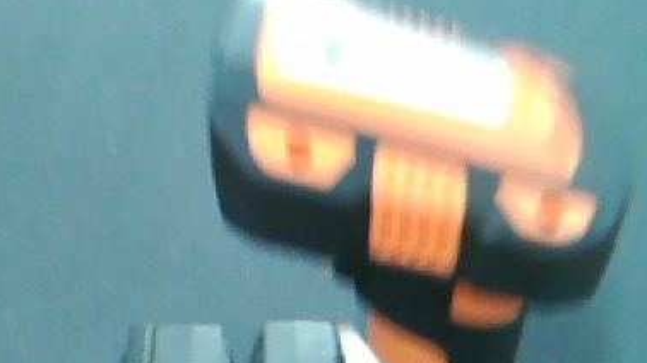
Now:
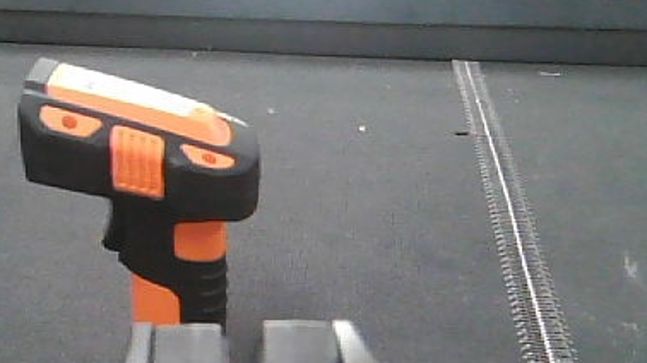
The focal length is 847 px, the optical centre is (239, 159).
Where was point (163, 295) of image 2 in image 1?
[423, 349]
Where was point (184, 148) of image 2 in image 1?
[501, 198]
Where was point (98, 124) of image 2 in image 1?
[349, 153]
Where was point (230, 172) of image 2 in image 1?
[578, 246]
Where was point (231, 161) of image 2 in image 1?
[582, 218]
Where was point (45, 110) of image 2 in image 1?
[257, 125]
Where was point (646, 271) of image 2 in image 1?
out of view
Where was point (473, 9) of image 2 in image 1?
out of view
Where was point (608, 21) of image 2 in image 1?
out of view
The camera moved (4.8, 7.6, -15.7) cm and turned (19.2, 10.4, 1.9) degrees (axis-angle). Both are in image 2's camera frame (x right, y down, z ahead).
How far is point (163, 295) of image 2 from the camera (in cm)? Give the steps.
In image 1: (423, 349)
Lens distortion: small
With the camera's turn undone = (423, 349) rotated by (-19.2, -10.4, -1.9) degrees = (292, 671)
Shift in y = 671 - 295 = 376 px
Pixels from centre = 671 - 159 = 512 px
Depth = (focal length * move down - pixels from centre * move ahead) / shift = (847 * 7.6 - 512 * (-15.7)) / 376 = (6437.2 - (-8038.4)) / 376 = 14475.6 / 376 = 38.5 cm
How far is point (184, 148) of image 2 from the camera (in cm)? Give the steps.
In image 1: (501, 198)
Lens distortion: small
With the camera's turn undone = (501, 198) rotated by (-19.2, -10.4, -1.9) degrees = (357, 485)
Shift in y = 485 - 148 = 337 px
Pixels from centre = 485 - 159 = 326 px
Depth = (focal length * move down - pixels from centre * move ahead) / shift = (847 * 7.6 - 326 * (-15.7)) / 337 = (6437.2 - (-5118.2)) / 337 = 11555.4 / 337 = 34.3 cm
